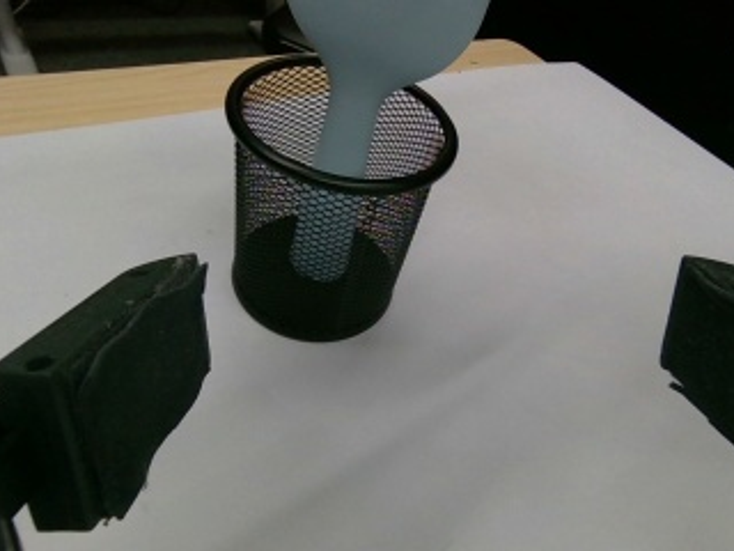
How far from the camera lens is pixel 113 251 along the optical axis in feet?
0.829

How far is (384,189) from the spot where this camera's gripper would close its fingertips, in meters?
0.069

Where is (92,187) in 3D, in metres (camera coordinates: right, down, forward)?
(-0.147, -0.048, 0.278)

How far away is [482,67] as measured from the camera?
0.522m

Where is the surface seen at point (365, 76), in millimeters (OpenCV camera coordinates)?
(0, -70, 177)

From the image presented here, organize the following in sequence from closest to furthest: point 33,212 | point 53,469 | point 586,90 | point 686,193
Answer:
1. point 53,469
2. point 33,212
3. point 686,193
4. point 586,90

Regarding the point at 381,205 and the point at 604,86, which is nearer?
the point at 381,205

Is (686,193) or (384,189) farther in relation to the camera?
(686,193)

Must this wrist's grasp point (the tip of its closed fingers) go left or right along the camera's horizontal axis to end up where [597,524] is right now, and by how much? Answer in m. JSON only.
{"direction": "right", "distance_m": 0.081}

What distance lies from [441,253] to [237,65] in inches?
10.34

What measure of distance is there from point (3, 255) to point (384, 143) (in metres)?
0.182

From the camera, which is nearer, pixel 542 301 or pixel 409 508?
pixel 409 508

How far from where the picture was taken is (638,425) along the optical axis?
0.243 meters

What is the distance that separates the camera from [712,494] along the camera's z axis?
0.225 m

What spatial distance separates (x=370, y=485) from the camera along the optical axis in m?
0.200

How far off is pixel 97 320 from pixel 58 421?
1.5 centimetres

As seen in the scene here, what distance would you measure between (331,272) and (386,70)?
8.0 centimetres

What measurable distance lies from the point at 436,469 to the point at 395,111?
6.21 inches

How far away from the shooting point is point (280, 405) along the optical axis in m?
0.215

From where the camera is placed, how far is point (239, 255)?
0.231 m

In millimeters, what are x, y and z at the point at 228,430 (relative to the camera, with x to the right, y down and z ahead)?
(-55, 62, 204)

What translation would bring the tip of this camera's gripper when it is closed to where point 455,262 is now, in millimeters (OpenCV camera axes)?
(35, -10, 184)

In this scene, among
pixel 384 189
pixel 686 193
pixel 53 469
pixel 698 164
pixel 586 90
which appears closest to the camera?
pixel 53 469

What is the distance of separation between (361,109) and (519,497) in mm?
172

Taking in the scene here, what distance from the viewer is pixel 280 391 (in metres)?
0.219

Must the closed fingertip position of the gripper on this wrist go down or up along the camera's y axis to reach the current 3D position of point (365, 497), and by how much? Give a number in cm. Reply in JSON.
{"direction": "down", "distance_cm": 8.5}

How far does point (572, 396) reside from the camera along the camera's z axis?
0.247 meters
